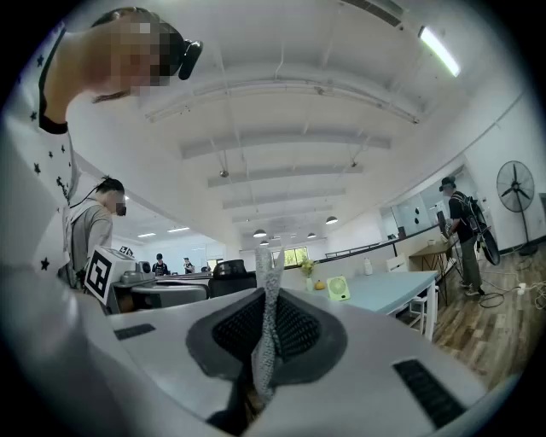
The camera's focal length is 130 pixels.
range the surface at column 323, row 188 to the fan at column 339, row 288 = 5.2 m
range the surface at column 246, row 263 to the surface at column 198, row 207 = 3.9 m
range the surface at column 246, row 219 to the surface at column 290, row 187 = 2.6 m
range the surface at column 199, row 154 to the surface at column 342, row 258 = 3.2 m
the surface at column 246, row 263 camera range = 6.2 m
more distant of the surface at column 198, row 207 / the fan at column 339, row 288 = the surface at column 198, row 207
